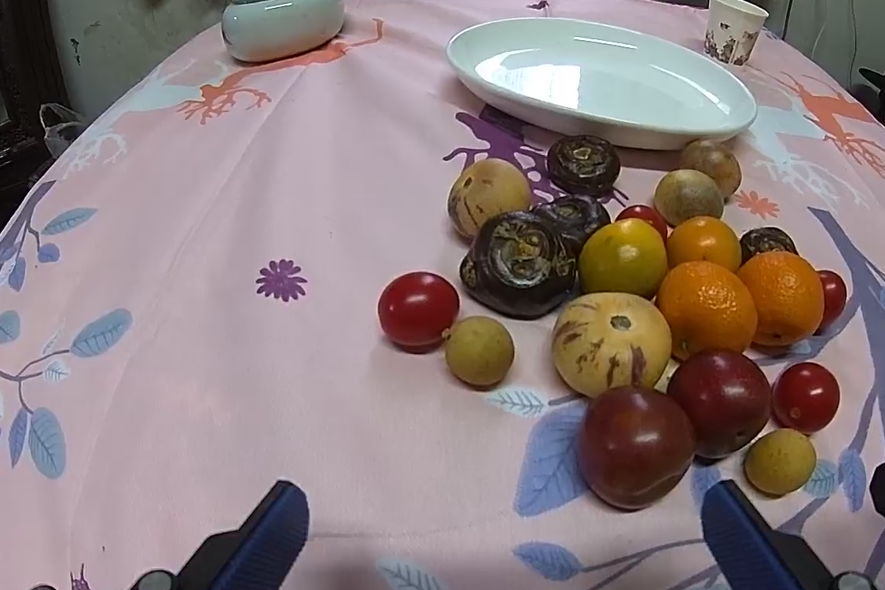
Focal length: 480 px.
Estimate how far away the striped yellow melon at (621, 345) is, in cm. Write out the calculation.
Physical span ≈ 4.5 cm
Opposite edges: (551, 345), (671, 345)
Apparent span = 671 - 551 = 120 px
Depth = focal length * physical span / apparent span = 480 * 4.5 / 120 = 18.0 cm
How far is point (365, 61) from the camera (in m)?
0.37
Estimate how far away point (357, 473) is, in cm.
16.0
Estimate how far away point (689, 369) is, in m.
0.17
